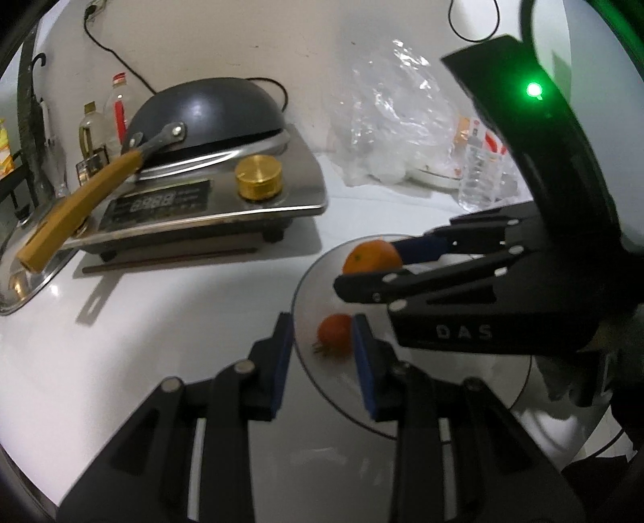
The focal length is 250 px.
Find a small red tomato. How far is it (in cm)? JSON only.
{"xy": [334, 334], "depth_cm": 13.7}
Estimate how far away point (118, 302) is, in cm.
18.1
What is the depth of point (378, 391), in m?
0.070
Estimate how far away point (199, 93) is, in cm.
25.2
